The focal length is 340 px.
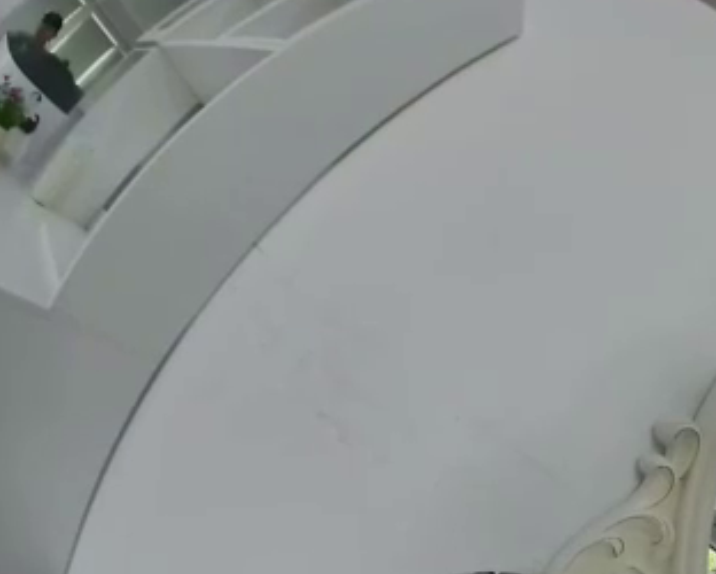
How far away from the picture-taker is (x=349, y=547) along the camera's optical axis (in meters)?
0.395

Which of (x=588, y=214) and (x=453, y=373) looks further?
(x=588, y=214)

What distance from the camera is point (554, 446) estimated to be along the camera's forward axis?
356mm

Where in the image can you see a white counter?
(221, 70)

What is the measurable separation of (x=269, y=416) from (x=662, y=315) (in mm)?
617

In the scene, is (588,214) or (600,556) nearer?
(600,556)

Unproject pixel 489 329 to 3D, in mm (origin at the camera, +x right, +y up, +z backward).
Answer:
(181, -54, -467)

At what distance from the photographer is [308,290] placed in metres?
0.615

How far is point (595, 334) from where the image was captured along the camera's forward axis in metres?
0.406

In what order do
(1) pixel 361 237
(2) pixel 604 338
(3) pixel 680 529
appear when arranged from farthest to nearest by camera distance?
(1) pixel 361 237, (2) pixel 604 338, (3) pixel 680 529

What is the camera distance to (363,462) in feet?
1.456

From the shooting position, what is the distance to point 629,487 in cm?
28.9

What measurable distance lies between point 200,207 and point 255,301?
0.581ft

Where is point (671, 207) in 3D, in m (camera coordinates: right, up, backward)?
(0.506, 0.184, -0.458)

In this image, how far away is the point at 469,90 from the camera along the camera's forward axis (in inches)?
29.55

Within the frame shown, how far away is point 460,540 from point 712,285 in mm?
557

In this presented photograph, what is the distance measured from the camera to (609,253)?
1.499 ft

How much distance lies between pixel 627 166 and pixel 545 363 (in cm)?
42.8
